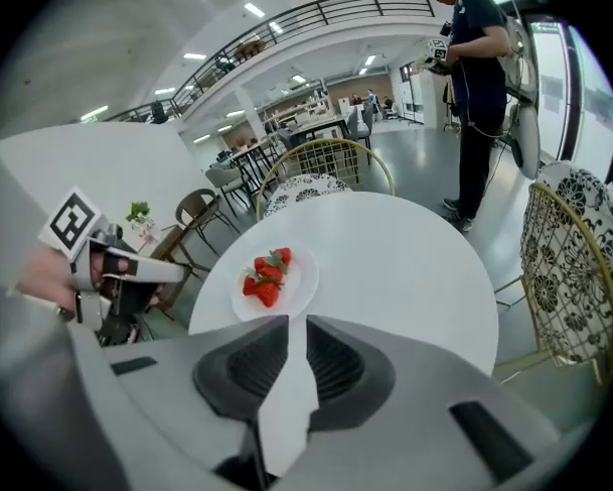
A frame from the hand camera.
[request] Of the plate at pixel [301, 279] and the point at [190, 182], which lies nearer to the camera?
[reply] It looks like the plate at pixel [301, 279] is nearer.
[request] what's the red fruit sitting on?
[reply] a white plate
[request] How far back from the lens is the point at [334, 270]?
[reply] I'd estimate 0.226 m.
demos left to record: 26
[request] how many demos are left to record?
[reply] there are 26 demos left to record.
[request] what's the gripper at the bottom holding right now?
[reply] nothing
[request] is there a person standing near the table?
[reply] yes, on the right
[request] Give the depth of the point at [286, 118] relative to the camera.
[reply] It's about 3.277 m away.
